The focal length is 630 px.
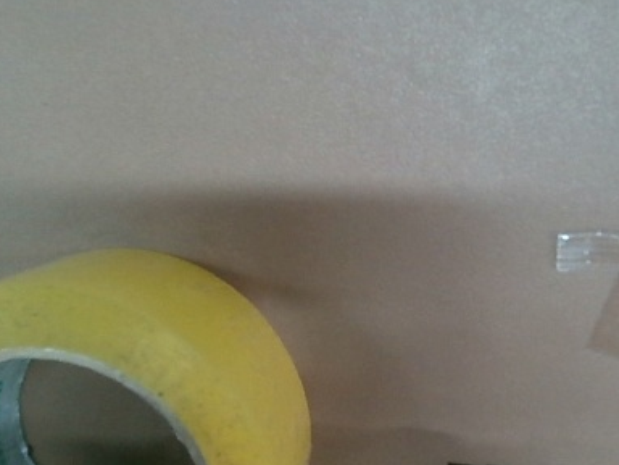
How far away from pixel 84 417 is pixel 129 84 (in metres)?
0.099

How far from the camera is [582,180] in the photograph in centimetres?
16.6

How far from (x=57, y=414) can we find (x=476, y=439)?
12.8 cm

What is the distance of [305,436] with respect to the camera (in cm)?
17.5

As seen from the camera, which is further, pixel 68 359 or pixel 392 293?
pixel 392 293

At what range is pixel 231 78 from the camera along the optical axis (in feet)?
0.570

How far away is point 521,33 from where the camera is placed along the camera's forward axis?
0.163 metres

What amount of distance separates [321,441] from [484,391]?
0.168 ft

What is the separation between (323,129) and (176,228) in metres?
0.050

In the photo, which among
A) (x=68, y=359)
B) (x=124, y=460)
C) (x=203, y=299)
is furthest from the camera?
(x=124, y=460)

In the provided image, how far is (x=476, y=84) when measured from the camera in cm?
16.6

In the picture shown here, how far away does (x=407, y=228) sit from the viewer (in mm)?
173

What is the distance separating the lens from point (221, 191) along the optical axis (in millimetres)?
178

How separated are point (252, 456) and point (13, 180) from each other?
0.356 ft

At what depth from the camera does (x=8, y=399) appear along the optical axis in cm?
18.6

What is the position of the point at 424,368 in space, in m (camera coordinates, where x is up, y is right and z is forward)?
(-0.040, 0.034, 0.178)

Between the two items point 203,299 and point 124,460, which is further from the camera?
point 124,460

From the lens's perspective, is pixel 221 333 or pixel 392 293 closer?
pixel 221 333

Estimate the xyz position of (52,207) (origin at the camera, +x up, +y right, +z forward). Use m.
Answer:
(0.007, -0.073, 0.185)

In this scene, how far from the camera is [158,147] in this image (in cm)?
17.9

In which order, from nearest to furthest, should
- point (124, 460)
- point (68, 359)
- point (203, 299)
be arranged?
1. point (68, 359)
2. point (203, 299)
3. point (124, 460)

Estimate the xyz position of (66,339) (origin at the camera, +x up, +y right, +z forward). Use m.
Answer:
(-0.023, -0.051, 0.132)

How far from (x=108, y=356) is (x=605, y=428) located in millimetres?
139
